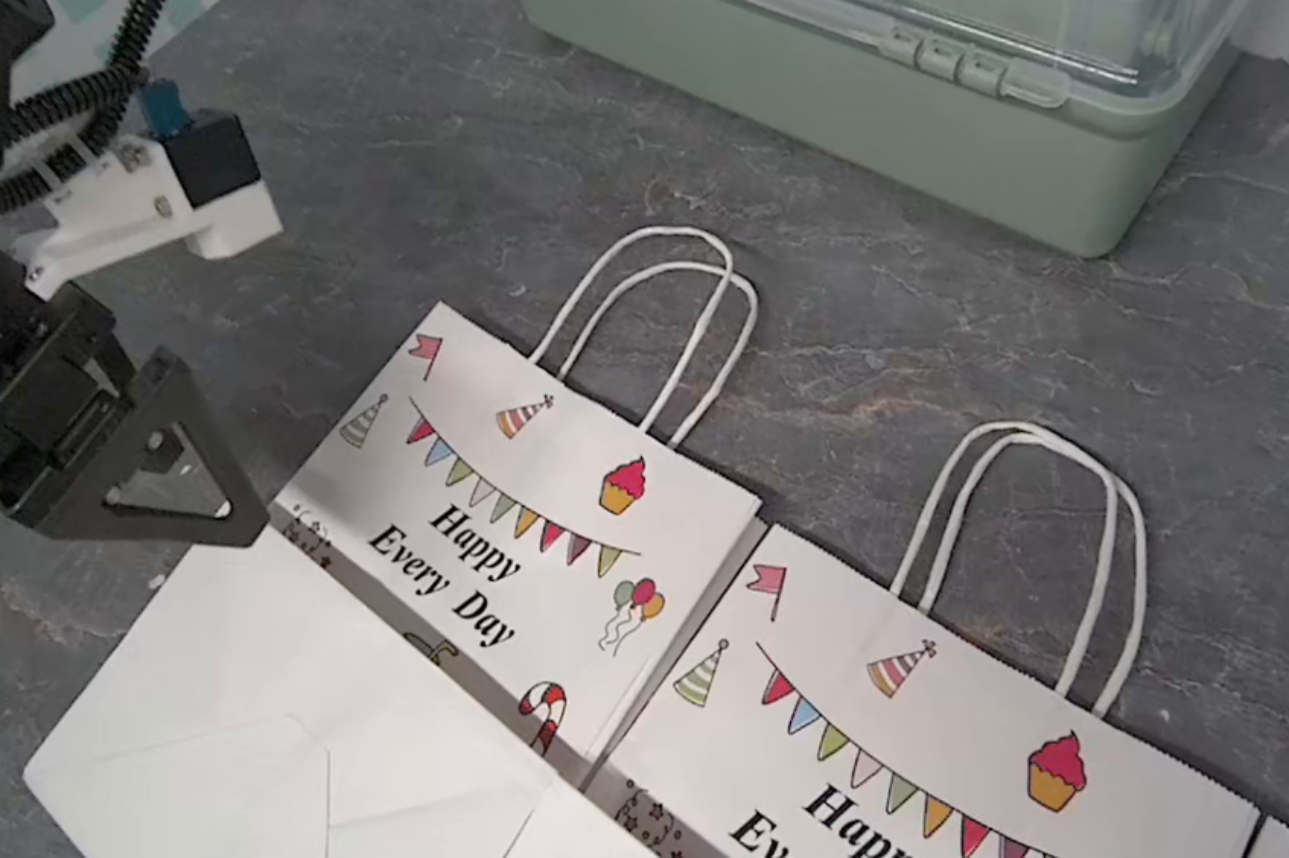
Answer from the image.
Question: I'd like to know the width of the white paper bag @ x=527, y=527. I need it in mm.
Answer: 233 mm.

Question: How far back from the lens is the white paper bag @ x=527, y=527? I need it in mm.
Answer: 477 mm.

